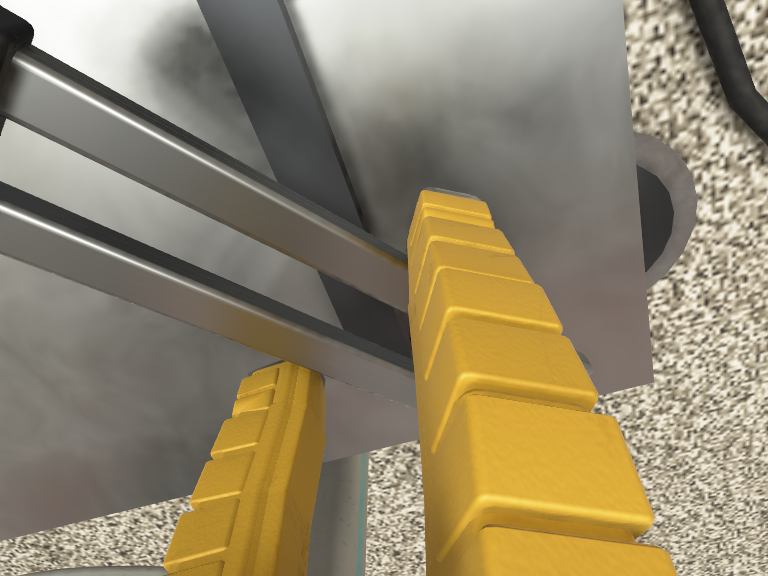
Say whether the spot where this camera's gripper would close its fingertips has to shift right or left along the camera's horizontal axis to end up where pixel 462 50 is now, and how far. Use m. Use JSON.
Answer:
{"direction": "right", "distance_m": 0.021}

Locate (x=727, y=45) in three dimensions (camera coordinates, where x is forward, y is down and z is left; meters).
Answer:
(0.884, -0.443, -0.627)

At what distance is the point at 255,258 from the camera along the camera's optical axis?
20.8 cm

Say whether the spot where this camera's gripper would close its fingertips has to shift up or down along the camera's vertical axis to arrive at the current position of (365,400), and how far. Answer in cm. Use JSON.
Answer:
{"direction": "down", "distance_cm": 3.8}

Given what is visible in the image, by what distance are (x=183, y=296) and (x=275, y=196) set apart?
3.4 cm

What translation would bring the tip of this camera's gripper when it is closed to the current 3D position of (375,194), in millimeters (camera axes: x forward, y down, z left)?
(55, -57, 10)

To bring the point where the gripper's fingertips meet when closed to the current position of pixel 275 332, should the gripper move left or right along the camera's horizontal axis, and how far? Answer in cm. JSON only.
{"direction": "left", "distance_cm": 3.6}

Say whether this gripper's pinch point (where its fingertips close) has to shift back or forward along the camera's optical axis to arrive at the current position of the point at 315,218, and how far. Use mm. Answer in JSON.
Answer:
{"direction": "back", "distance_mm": 28}

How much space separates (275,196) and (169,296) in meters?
0.036

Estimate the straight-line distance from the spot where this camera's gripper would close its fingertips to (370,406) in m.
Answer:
0.117

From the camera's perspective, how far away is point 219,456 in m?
0.117

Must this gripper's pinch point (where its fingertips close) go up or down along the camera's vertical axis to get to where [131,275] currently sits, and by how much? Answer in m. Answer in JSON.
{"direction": "up", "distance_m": 0.022}

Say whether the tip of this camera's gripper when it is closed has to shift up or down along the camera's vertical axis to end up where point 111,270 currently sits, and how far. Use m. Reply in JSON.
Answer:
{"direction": "up", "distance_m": 0.023}

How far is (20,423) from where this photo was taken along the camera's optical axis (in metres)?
0.253

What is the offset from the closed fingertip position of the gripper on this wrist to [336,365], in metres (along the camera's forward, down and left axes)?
(-0.001, 0.003, 0.020)

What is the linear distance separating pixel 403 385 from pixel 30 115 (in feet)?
0.364

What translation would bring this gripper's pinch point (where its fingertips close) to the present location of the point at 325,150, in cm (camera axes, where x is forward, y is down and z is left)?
(3.4, -6.8, 2.8)

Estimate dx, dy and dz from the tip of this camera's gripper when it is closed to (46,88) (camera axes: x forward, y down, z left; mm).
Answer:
(-53, -55, 67)

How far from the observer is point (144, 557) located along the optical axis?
169.2cm

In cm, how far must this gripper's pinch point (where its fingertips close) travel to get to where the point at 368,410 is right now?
11.9
